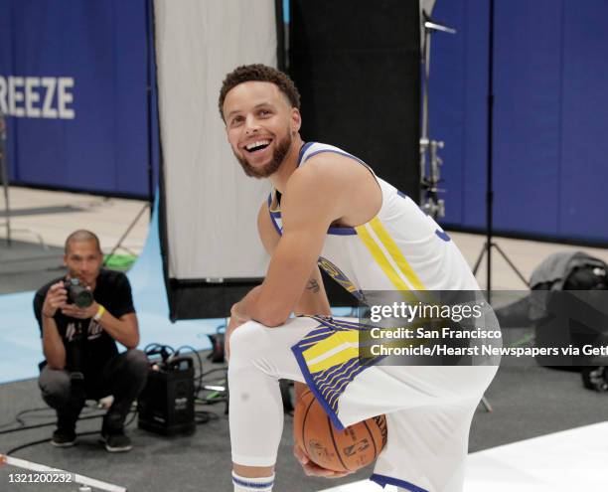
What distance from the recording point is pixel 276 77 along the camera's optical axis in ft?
9.65

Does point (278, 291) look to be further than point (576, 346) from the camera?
No

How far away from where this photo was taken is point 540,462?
436 cm

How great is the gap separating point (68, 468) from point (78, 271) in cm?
90

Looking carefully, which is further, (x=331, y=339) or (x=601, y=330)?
(x=601, y=330)

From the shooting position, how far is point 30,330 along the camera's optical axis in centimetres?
708

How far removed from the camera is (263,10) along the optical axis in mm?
5047

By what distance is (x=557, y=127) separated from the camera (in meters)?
9.92

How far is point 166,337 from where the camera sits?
6844 mm

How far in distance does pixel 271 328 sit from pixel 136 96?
1096cm

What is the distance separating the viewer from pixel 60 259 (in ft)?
31.5

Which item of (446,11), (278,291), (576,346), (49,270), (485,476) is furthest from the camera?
(446,11)

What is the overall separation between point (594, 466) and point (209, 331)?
340 cm

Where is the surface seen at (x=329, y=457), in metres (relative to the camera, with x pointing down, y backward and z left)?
(0.60, -2.90, -0.07)

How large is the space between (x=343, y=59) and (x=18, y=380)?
2610 mm

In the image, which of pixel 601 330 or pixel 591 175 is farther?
pixel 591 175

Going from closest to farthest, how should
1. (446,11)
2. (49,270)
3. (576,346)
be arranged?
(576,346)
(49,270)
(446,11)

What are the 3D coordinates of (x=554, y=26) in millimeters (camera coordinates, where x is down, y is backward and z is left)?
(-2123, -9859, -2425)

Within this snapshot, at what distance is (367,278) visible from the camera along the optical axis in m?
2.91

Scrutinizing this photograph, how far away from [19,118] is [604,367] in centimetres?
1119

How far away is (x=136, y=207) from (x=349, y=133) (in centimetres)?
837

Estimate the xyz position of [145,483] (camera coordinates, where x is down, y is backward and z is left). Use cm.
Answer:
(99, -427, 66)

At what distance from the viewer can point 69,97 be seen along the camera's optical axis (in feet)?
46.5
